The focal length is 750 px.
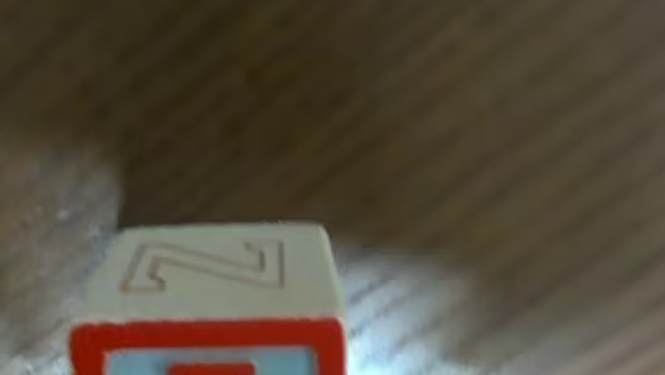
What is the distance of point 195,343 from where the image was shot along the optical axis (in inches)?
2.97

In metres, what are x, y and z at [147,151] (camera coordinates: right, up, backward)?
(-0.025, 0.005, -0.100)

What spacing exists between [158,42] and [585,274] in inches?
2.62

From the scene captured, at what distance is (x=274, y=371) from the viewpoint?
77 mm

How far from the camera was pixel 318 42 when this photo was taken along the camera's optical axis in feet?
0.32

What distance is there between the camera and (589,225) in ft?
0.35

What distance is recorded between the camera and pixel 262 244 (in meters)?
0.10

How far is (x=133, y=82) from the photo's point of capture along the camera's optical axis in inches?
3.85

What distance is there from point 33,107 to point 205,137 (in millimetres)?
23

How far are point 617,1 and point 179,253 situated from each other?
63 mm

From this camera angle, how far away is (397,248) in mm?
107

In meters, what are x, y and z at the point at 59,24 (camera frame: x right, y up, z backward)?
(-0.035, 0.021, -0.095)

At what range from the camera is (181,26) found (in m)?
0.10

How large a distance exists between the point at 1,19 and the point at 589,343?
3.67 inches

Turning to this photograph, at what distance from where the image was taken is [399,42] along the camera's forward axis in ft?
0.33

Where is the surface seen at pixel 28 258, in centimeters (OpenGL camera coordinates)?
(-4.3, -1.0, -10.2)

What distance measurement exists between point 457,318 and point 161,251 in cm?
4.4

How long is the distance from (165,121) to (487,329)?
0.06m
